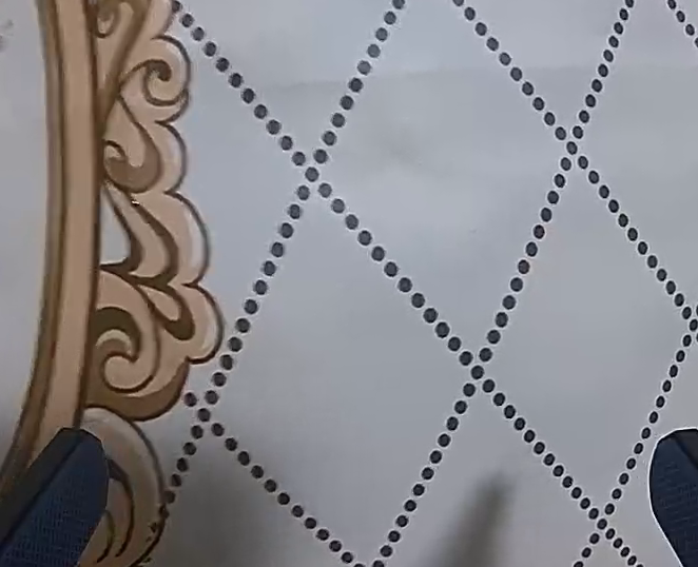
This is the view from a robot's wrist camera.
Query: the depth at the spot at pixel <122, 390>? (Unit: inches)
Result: 5.9 in
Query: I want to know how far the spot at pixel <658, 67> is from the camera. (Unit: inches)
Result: 6.4 in
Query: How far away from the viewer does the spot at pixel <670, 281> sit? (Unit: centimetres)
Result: 16.7 cm
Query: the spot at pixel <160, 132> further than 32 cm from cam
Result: no
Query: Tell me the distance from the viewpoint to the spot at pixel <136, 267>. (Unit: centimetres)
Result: 14.9 cm
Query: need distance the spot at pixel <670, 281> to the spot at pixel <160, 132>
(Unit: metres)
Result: 0.141 m
